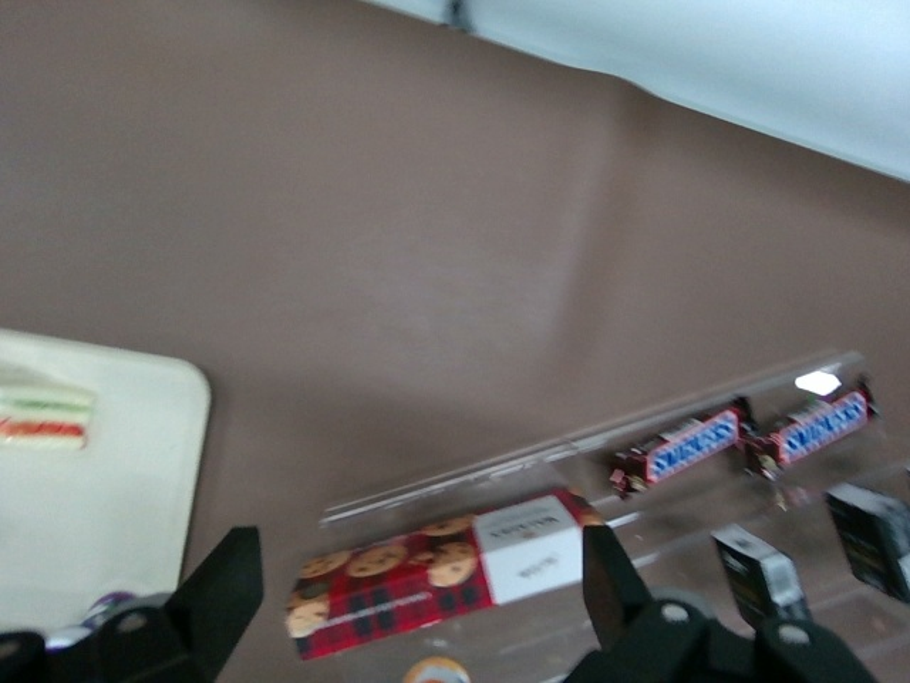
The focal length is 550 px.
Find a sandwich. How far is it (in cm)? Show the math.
Position in the image: (44, 411)
Edge pixels: (31, 449), (50, 376)
Apparent size = √((50 − 31)² + (449 − 376)²) = 75 px
Actual size ≈ 6.5 cm
Depth = focal length × actual size / apparent size = 550 × 6.5 / 75 = 47.7 cm
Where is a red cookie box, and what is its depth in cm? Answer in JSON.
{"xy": [440, 582], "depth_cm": 39.0}
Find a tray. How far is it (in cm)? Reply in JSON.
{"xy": [137, 484], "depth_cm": 47.6}
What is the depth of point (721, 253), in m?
0.522
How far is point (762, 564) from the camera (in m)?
0.375
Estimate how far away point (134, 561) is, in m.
0.475
